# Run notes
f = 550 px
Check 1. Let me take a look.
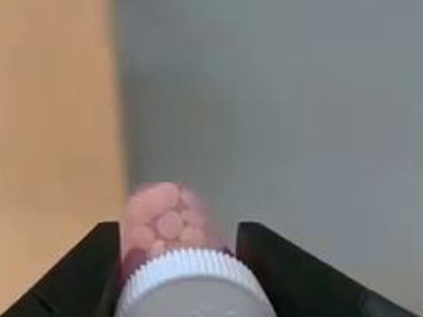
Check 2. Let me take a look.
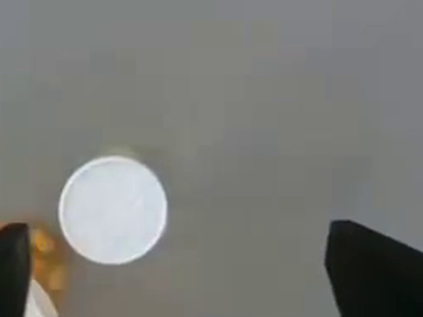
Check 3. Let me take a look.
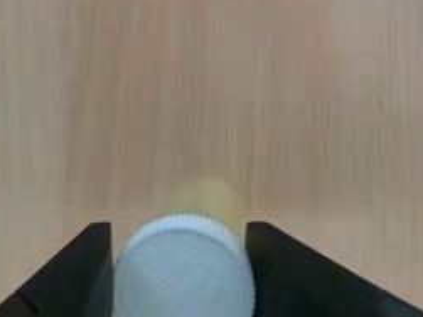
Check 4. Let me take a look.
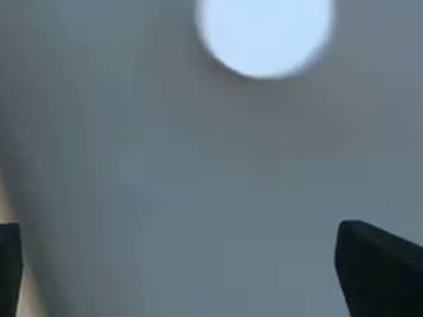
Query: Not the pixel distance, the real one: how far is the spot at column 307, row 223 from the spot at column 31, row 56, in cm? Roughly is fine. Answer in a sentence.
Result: The vector from the spot at column 307, row 223 to the spot at column 31, row 56 has a length of 15 cm.
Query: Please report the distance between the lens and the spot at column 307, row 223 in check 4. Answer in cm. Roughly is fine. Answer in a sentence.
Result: Relative to the camera, the spot at column 307, row 223 in check 4 sits at a depth of 27 cm.
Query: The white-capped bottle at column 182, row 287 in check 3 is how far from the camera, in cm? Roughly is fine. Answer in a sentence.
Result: The camera's distance to the white-capped bottle at column 182, row 287 in check 3 comes out to 10 cm.
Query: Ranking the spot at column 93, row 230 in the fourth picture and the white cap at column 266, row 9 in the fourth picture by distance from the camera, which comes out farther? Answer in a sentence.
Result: Of the spot at column 93, row 230 in the fourth picture and the white cap at column 266, row 9 in the fourth picture, the one with the larger depth is the spot at column 93, row 230 in the fourth picture.
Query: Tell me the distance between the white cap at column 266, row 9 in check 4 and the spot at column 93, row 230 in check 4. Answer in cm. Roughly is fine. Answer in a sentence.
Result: Taking depth into account, the white cap at column 266, row 9 in check 4 and the spot at column 93, row 230 in check 4 are 14 cm apart.
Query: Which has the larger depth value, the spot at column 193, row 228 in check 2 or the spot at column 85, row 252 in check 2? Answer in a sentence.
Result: Between the spot at column 85, row 252 in check 2 and the spot at column 193, row 228 in check 2, the one that lies farther from the camera is the spot at column 193, row 228 in check 2.
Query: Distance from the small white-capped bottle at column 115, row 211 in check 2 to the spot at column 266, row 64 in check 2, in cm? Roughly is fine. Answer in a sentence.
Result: The vector from the spot at column 266, row 64 in check 2 to the small white-capped bottle at column 115, row 211 in check 2 has a length of 9 cm.
